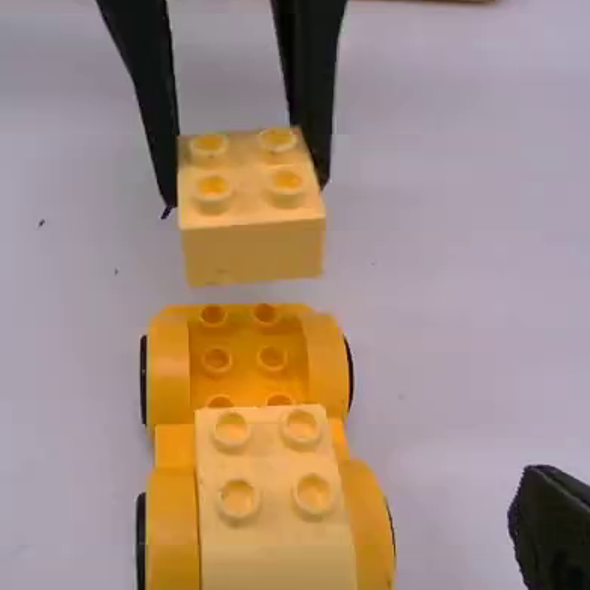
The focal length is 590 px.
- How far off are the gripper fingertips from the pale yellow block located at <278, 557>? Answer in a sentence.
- The gap from the gripper tips to the pale yellow block located at <278, 557> is around 34mm.
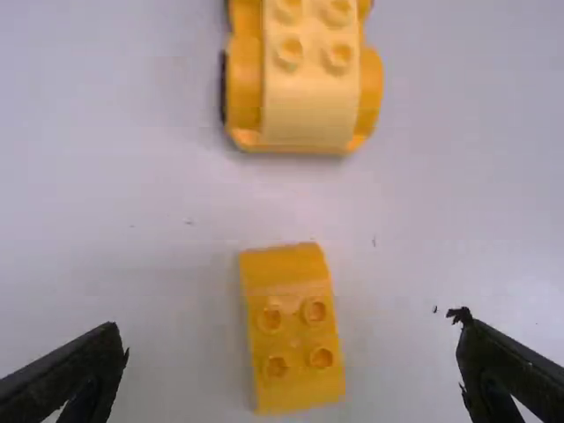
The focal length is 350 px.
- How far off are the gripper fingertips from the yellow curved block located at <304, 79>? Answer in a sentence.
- The gap from the gripper tips to the yellow curved block located at <304, 79> is around 79mm.
